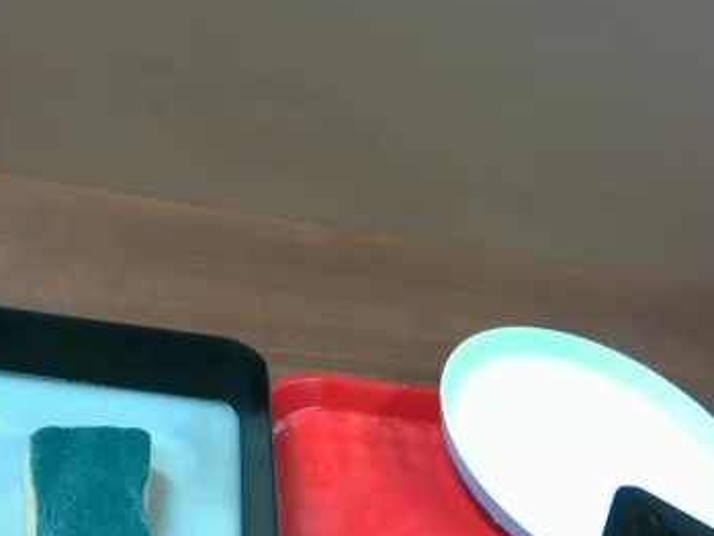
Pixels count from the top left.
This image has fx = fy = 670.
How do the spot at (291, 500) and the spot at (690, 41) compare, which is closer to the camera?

spot at (291, 500)

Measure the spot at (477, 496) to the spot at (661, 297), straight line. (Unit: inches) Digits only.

16.3

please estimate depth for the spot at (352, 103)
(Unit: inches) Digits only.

23.0

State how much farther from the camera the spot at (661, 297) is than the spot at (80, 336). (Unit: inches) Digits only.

13.4

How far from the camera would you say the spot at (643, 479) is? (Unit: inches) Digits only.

15.7

